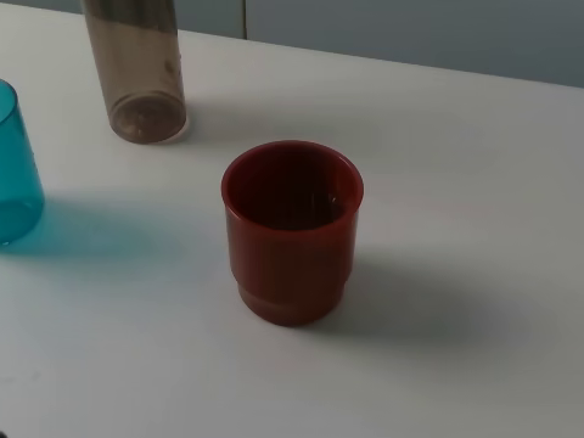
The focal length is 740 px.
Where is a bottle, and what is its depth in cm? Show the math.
Location: (134, 56)
Opposite edges: (95, 59), (178, 49)
Size in pixels = sqrt((178 - 95)**2 + (59 - 49)**2) = 84 px
Actual size ~ 6.1 cm
Depth = focal length * actual size / size in pixels = 740 * 6.1 / 84 = 53.7 cm
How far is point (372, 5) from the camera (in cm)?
76.9
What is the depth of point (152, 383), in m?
0.433
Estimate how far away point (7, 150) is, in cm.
46.9
